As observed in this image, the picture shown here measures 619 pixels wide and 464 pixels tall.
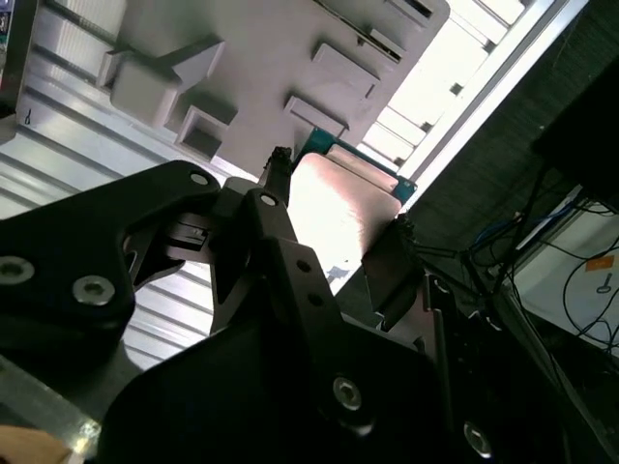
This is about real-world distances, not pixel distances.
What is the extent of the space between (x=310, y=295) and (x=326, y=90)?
0.923 feet

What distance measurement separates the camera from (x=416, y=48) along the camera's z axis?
30.7 centimetres

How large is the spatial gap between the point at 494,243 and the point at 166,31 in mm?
1285

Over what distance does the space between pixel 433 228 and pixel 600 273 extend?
57.0 cm

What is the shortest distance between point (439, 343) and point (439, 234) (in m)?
1.400

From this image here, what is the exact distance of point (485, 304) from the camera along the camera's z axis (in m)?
1.108

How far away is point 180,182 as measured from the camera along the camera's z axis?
10.0cm

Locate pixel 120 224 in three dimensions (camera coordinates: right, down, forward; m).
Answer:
(-0.038, -0.001, 0.078)

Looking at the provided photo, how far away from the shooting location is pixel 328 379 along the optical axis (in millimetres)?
62

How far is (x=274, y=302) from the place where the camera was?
0.260 ft

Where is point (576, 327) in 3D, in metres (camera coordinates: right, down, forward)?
(1.022, 0.369, 1.441)

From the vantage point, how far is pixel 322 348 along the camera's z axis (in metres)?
0.067

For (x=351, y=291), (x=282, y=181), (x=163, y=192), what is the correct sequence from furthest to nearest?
(x=351, y=291) → (x=282, y=181) → (x=163, y=192)

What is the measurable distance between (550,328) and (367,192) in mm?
1727

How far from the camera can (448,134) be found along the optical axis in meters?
0.352

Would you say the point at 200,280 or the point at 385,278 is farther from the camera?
the point at 200,280

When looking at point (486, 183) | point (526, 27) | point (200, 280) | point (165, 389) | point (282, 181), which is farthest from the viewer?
point (486, 183)

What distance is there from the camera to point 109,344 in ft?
0.206

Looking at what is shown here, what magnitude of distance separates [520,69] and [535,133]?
1.047m

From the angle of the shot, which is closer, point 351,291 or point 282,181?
point 282,181

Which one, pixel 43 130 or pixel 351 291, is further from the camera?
pixel 351 291

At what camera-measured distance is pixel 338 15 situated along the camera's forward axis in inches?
11.60

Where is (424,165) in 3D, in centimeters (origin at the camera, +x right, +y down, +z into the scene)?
(11.2, -6.2, 36.9)
